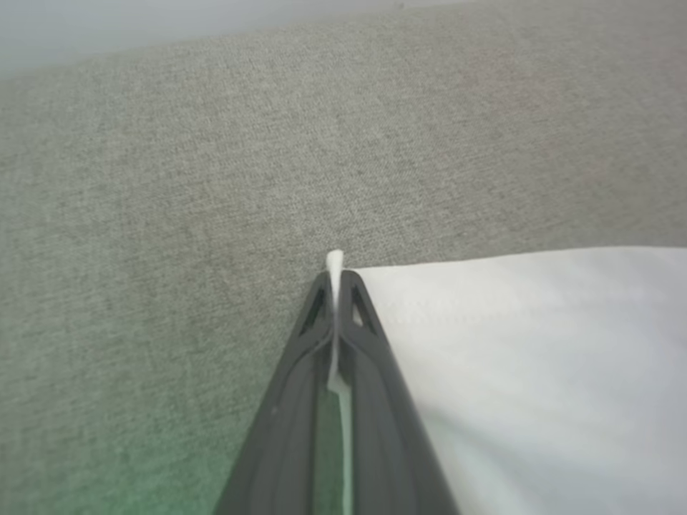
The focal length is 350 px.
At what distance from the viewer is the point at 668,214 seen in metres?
0.120

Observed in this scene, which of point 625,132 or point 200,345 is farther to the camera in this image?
point 625,132

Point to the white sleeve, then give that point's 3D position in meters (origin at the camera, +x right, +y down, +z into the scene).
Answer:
(560, 343), at (0.063, 0.025, 0.100)

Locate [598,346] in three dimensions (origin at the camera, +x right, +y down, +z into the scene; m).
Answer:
(0.075, 0.026, 0.101)

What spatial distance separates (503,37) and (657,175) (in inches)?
3.27

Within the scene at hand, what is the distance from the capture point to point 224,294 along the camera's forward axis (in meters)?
0.089

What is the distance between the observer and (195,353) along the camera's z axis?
0.082m

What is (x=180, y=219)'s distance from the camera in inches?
3.77

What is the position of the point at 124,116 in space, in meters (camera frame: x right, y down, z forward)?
(-0.071, -0.046, 0.110)

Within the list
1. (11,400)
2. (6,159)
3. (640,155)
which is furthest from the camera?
(640,155)

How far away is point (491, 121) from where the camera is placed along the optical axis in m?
0.127

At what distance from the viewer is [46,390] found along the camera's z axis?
75 millimetres

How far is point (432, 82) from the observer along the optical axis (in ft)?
0.435

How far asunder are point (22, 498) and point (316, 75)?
0.478ft

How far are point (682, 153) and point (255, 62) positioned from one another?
16.6 centimetres

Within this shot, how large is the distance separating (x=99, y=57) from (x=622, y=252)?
7.63 inches

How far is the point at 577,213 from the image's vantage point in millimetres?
114

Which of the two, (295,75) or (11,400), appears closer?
(11,400)
